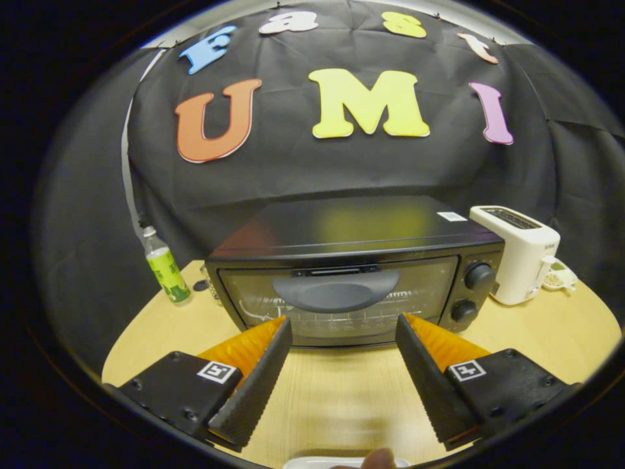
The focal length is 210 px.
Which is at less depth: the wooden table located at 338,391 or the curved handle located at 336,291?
the curved handle
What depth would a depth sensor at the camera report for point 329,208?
327 millimetres
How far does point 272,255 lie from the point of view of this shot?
192 millimetres
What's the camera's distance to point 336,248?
190 millimetres
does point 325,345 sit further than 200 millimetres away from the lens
yes
